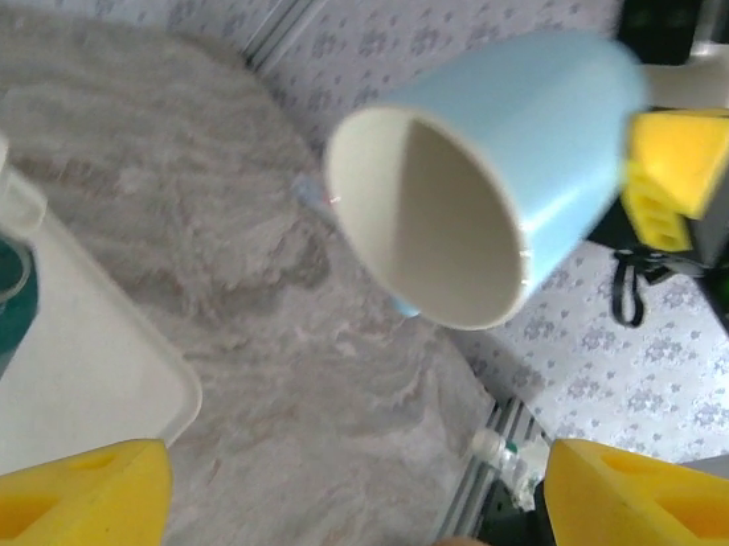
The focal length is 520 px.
> Pixel (668, 376) to pixel (244, 163), how far?
A: 4.1 inches
B: 14.3 inches
C: 26.7 inches
D: 7.6 inches
C
> Let me check the distance from pixel (684, 143) to pixel (704, 294).
A: 14.0 inches
B: 8.3 inches
B
> What is the depth separation between pixel (176, 327) and pixel (668, 376), the farther of the two?
A: 3.4 inches
B: 12.4 inches
C: 6.5 inches
B
> is the camera less than 20 inches away from pixel (244, 163)
A: No
B: Yes
A
> So how far is pixel (216, 299) from pixel (311, 410)?
A: 5.7 inches
B: 3.1 inches
A
> Of pixel (684, 143) and pixel (311, 410), which lies nearer to the camera?
A: pixel (311, 410)
B: pixel (684, 143)
B
> Of pixel (704, 294) and pixel (216, 299), which has the smaller depth?
A: pixel (704, 294)
B: pixel (216, 299)
A
